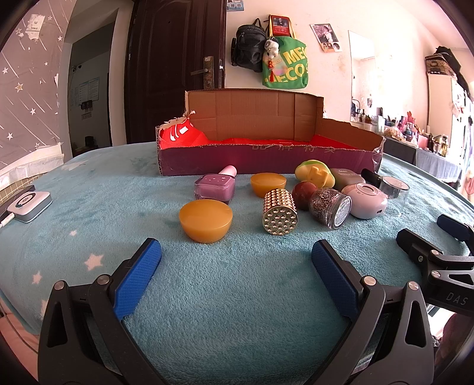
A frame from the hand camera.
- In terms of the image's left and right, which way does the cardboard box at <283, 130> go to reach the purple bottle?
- Left.
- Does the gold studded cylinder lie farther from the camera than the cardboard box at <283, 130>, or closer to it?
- Closer.
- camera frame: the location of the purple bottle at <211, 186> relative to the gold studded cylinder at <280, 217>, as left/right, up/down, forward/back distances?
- Left by 0.052 m, up by 0.021 m and forward by 0.044 m.
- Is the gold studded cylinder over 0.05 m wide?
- No.
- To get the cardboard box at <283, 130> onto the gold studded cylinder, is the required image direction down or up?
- Down.
